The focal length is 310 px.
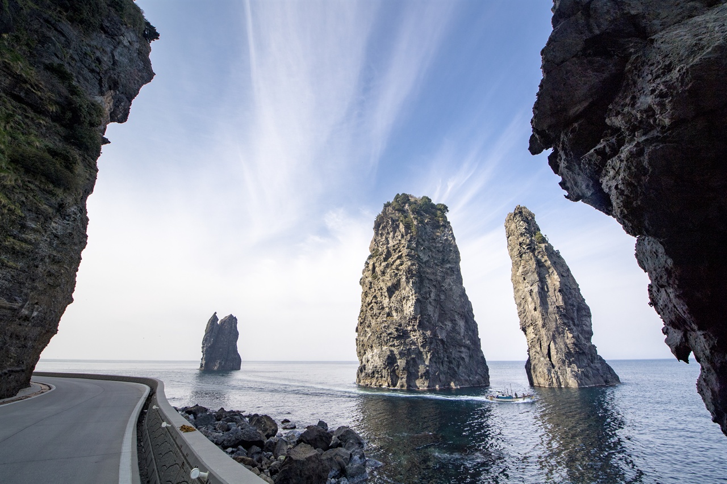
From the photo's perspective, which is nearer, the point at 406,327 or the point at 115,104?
the point at 115,104

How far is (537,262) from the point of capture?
73.2 meters

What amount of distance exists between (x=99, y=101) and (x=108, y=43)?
23.1ft

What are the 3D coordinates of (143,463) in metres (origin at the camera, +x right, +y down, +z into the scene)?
(-6.23, 6.31, 8.74)

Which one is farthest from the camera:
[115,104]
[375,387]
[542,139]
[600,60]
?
[375,387]

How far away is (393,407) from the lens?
1601 inches

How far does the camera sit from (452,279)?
77.4m

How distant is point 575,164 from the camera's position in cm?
1692

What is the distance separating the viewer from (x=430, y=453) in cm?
2152

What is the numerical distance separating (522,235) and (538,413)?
163ft

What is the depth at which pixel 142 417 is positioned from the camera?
14773mm

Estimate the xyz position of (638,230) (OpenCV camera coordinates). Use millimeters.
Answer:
(12372, -512, 13867)

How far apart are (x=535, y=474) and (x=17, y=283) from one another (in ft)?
104

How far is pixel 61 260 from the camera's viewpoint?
20031mm

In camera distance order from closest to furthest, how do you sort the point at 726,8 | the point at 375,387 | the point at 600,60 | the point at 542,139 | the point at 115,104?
the point at 726,8 → the point at 600,60 → the point at 542,139 → the point at 115,104 → the point at 375,387

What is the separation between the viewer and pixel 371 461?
19.6m

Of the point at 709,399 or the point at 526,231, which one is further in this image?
the point at 526,231

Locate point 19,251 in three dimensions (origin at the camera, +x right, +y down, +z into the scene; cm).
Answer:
(-1913, 54, 1712)

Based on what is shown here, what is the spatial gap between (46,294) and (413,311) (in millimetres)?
58675

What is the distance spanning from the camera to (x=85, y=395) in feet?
72.2

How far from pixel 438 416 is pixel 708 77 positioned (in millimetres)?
34733

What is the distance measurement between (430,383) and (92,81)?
66.9 metres
